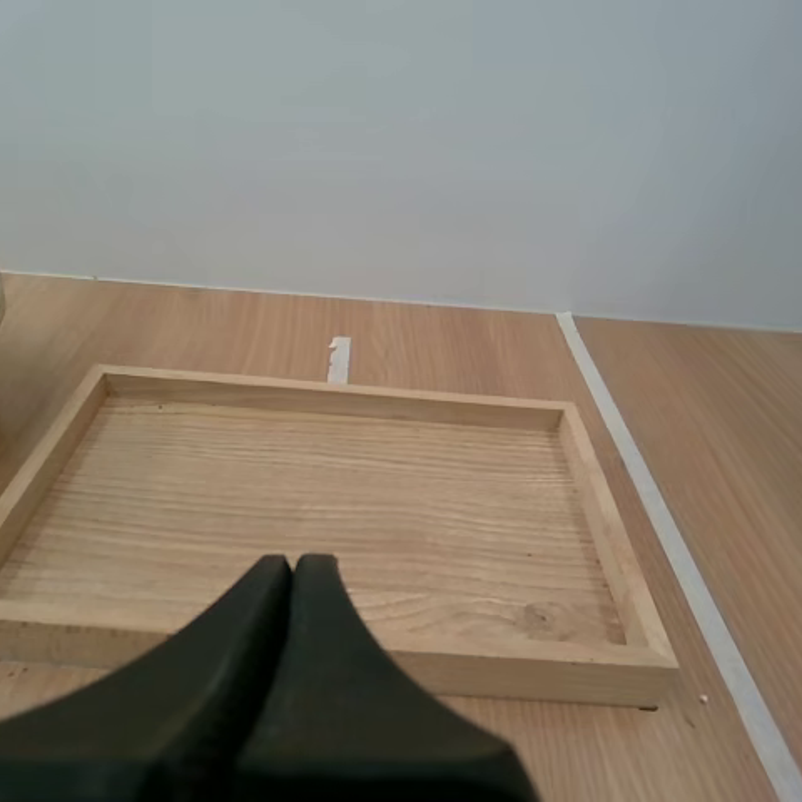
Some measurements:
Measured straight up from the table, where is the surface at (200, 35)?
approximately 166 mm
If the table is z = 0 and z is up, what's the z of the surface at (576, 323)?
approximately 0 mm
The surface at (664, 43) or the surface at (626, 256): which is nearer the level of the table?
the surface at (626, 256)
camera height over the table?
approximately 219 mm
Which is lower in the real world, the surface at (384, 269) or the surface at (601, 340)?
the surface at (601, 340)
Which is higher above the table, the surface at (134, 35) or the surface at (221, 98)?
the surface at (134, 35)
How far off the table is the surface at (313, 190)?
approximately 78 mm
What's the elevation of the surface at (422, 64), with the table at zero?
approximately 161 mm
